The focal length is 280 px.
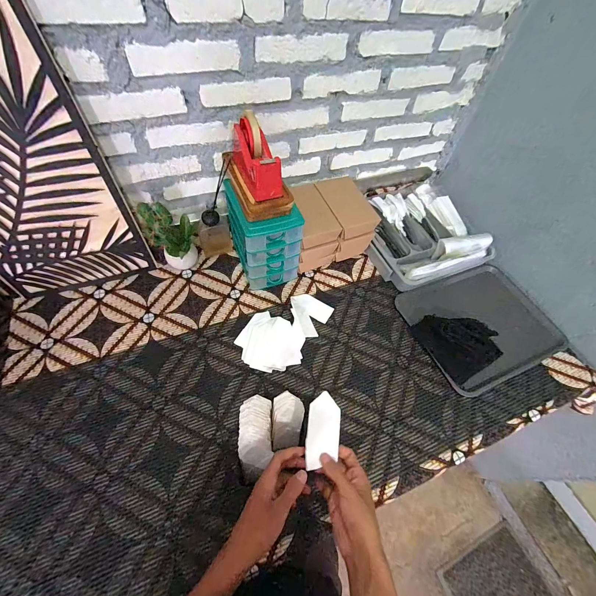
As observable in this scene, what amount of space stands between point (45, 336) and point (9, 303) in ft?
0.489

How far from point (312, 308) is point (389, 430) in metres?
0.325

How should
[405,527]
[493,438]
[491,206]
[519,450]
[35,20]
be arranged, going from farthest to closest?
[405,527] → [519,450] → [491,206] → [493,438] → [35,20]

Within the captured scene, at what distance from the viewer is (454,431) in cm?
58.8

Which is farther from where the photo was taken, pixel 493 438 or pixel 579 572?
pixel 579 572

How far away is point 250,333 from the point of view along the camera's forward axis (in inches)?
25.97

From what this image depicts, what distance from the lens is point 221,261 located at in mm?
805

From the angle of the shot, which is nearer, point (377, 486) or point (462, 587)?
point (377, 486)

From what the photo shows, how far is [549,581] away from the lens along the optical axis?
112.4 centimetres

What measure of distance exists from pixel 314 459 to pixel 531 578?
1482 millimetres

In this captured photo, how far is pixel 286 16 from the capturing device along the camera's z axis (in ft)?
1.665

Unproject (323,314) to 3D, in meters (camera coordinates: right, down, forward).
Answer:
(0.065, 0.041, 0.718)

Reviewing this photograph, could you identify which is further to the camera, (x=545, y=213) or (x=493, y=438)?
(x=545, y=213)

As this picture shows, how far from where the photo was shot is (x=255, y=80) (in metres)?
0.569

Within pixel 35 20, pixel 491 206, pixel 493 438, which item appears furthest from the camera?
pixel 491 206

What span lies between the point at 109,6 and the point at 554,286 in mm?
1125

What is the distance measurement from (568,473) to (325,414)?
105.6 centimetres

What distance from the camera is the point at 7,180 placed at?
0.513m

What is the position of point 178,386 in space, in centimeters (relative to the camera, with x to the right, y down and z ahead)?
(-25.7, 19.0, 60.3)

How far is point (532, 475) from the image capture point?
107.1 centimetres

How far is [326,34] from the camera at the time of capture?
55.3cm

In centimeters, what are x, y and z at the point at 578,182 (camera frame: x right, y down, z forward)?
(68.2, -28.0, 68.2)

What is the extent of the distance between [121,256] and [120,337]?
207mm
